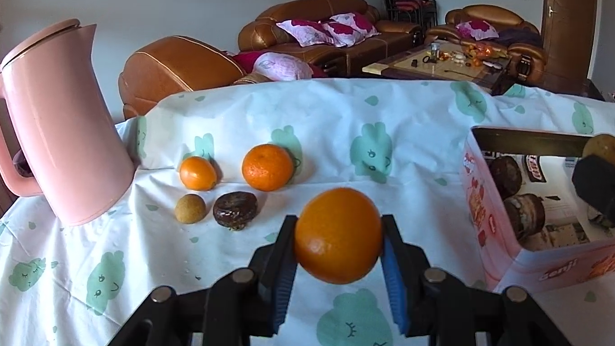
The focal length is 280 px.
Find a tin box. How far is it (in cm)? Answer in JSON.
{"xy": [546, 265], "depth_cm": 12.2}
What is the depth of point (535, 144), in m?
0.24
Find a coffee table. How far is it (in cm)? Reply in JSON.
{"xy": [437, 66], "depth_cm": 167.0}
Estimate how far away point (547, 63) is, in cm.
313.9
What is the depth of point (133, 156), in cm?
30.8
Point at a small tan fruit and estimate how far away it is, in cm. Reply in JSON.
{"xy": [190, 209], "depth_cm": 21.1}
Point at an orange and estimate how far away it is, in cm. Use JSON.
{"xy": [337, 235], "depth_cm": 9.7}
